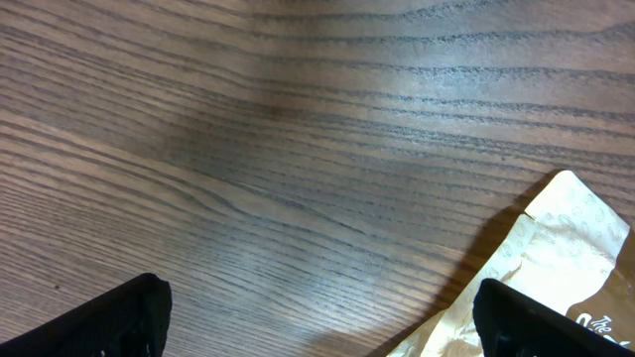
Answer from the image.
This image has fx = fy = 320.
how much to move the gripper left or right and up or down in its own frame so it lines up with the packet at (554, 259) Right by 4.5 inches, down by 1.2 inches.
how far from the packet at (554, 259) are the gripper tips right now 5.1 inches.
